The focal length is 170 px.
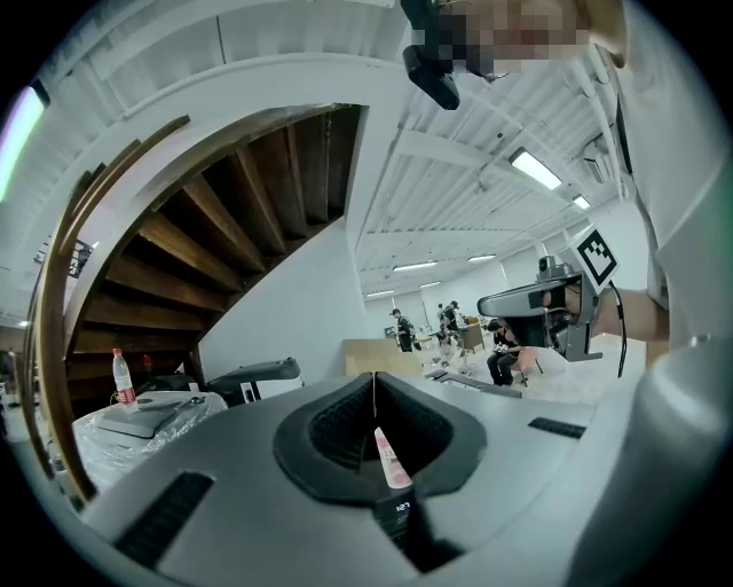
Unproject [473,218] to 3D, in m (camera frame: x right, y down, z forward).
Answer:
(1.823, -1.231, 2.584)

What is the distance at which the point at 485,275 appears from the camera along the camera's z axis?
5.300m

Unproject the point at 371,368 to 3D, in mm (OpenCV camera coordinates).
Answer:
(28, 554, 1149)

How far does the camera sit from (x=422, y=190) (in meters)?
1.816

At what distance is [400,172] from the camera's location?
59.37 inches

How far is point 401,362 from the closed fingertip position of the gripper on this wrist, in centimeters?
122.7

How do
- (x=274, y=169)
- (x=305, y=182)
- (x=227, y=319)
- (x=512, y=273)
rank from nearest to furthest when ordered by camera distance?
(x=274, y=169)
(x=305, y=182)
(x=227, y=319)
(x=512, y=273)

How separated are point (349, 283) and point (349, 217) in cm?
69.4

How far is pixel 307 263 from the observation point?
168.7 cm

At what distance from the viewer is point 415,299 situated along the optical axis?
5253 mm

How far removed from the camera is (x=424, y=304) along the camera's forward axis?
17.329ft

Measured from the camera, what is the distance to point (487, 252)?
4325 mm

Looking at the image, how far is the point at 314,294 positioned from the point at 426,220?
1.994m

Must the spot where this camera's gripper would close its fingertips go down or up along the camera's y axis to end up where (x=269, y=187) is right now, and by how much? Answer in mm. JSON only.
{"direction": "up", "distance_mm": 715}

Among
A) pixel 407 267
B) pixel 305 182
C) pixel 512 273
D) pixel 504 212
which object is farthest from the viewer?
pixel 512 273

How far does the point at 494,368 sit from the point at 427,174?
274.9cm

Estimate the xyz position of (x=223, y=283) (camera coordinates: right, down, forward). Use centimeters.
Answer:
(-110.9, -4.6, 110.9)

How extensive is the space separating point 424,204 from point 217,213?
86.55 inches

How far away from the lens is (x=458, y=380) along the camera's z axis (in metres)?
1.387

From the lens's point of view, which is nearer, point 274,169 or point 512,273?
point 274,169

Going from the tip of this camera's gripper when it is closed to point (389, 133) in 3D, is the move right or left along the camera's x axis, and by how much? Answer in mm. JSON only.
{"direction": "right", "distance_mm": 131}

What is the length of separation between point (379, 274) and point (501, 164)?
10.882 ft

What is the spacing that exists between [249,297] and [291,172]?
3.901ft

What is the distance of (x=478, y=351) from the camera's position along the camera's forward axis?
404.1cm

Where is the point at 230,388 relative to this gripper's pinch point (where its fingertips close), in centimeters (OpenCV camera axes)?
(-90.7, 59.4, 75.7)

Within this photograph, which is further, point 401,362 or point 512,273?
point 512,273
